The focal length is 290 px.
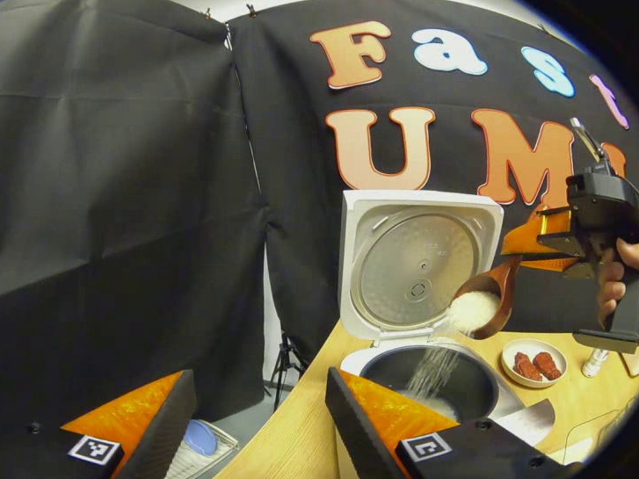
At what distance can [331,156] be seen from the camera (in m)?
0.97

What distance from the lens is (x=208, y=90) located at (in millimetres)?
773

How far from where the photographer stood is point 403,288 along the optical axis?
40.6 centimetres

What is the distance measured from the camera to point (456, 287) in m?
0.41

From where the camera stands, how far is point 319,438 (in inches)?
14.37

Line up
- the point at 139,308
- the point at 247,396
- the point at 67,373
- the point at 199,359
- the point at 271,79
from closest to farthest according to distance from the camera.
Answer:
the point at 67,373, the point at 139,308, the point at 199,359, the point at 271,79, the point at 247,396

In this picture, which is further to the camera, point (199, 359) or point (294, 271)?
point (294, 271)

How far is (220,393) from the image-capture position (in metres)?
0.92

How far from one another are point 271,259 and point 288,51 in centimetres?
98.5

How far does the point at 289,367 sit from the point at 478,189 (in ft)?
3.96

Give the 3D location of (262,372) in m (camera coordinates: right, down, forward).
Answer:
(-0.260, 0.755, 1.245)

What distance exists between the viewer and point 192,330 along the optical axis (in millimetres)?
708

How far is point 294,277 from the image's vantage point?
1.12m

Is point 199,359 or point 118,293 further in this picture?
point 199,359

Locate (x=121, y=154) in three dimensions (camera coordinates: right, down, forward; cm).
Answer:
(-41.8, -22.9, 48.1)

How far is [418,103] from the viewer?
2.490ft

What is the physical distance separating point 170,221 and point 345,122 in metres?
0.68

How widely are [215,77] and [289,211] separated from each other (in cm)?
64.7

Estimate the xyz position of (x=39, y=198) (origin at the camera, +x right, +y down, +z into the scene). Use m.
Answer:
(-0.487, -0.104, 0.312)

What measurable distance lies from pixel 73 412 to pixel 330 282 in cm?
100.2

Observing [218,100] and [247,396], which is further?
[247,396]

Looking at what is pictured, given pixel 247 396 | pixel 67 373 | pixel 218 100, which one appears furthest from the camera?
pixel 247 396

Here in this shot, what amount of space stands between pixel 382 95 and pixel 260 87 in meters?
0.48
